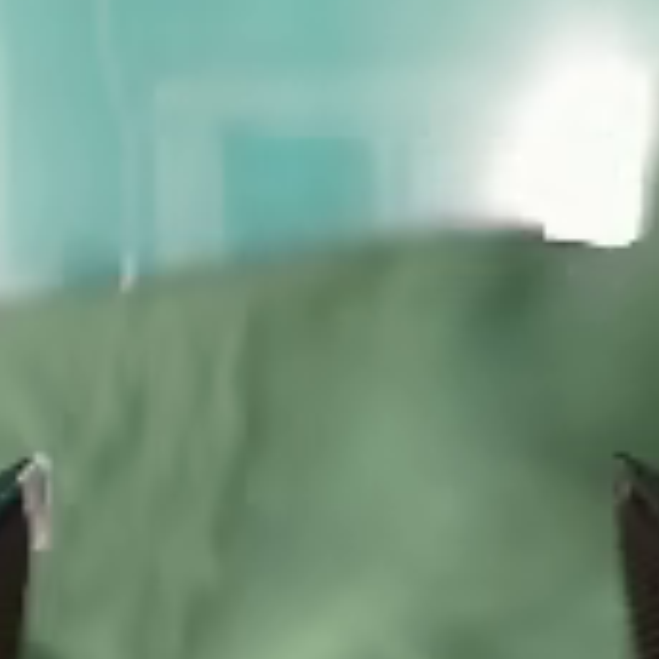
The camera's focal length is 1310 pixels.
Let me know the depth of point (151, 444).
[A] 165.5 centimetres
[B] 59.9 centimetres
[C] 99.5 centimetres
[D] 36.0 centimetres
D

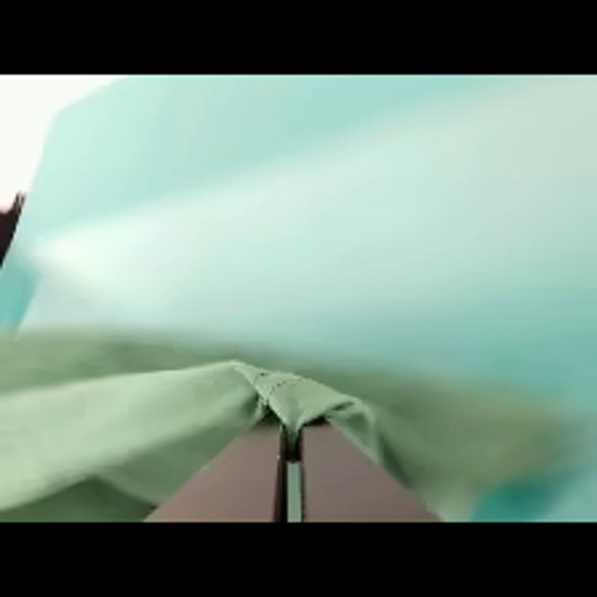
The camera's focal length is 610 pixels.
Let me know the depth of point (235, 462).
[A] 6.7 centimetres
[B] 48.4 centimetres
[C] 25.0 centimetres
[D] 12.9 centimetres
D

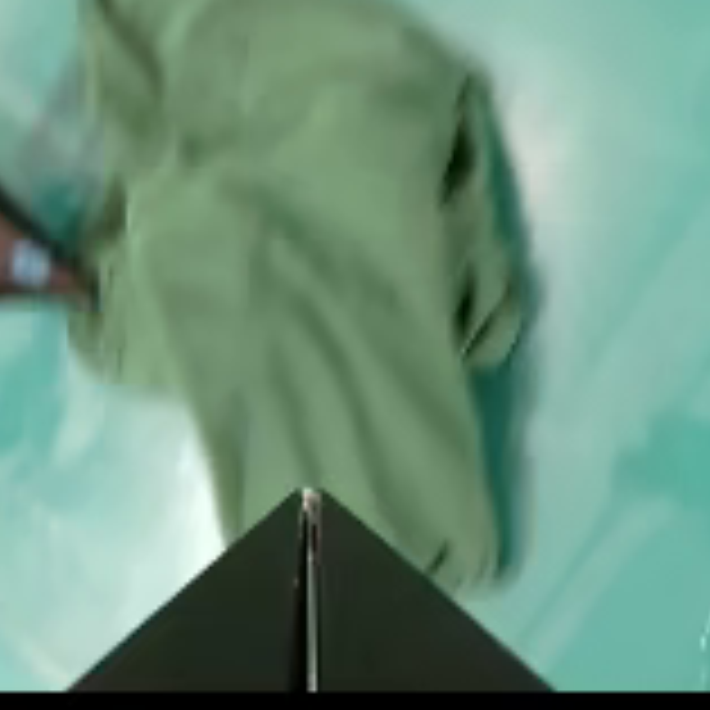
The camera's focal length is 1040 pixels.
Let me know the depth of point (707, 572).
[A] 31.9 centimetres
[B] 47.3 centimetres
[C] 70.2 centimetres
B

